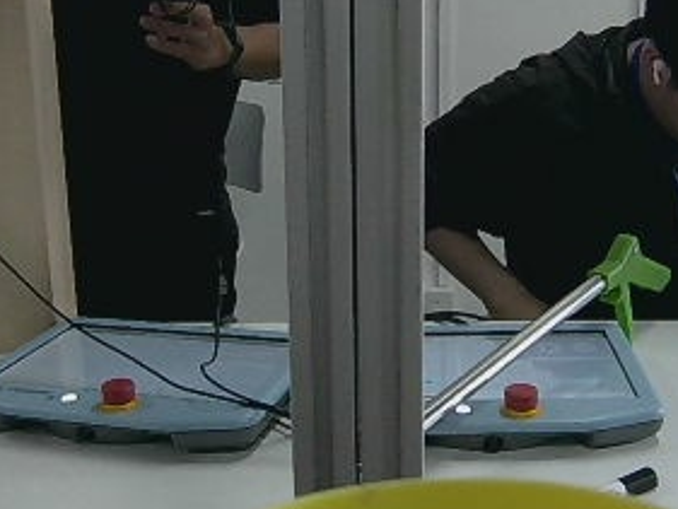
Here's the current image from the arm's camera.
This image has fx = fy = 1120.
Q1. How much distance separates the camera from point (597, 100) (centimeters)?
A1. About 125.3 cm

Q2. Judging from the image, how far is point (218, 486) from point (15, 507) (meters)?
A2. About 0.158 m

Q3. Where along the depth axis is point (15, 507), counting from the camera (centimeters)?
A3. About 89.2 cm

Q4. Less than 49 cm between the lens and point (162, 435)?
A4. No

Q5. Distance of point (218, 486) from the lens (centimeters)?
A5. About 91.3 cm

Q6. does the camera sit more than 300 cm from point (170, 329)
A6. No

